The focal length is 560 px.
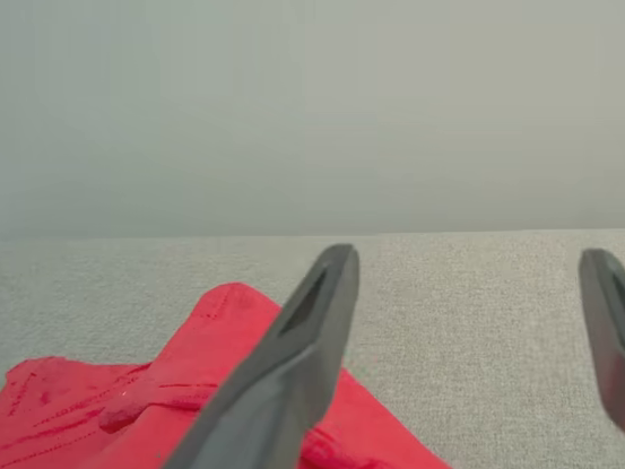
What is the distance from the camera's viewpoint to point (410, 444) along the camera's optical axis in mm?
259

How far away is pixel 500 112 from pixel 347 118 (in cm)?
17.0

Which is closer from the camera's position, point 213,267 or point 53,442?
point 53,442

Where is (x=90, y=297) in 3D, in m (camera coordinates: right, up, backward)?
(-0.154, -0.045, -0.446)

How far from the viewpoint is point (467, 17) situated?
515mm

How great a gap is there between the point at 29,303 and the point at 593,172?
1.713 feet

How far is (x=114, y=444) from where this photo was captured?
0.814 ft

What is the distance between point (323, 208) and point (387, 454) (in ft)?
1.546

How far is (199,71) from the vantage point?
656 millimetres

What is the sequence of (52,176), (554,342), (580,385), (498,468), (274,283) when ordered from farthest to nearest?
(52,176) → (274,283) → (554,342) → (580,385) → (498,468)

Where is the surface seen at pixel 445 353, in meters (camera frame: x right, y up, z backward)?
(0.079, -0.071, -0.324)

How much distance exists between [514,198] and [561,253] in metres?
0.209

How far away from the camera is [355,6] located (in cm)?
55.0

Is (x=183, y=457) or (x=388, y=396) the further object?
(x=388, y=396)

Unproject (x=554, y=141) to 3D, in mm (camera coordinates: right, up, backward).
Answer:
(255, 99, -549)

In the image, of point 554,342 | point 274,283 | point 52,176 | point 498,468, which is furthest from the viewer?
point 52,176

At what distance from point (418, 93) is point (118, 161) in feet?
1.320

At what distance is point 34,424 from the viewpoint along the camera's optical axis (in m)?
0.326

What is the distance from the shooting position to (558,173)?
0.567 meters

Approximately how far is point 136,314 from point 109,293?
45 millimetres

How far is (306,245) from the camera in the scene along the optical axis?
481mm

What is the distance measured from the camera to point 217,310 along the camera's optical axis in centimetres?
33.1

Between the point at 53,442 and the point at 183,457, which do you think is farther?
the point at 53,442
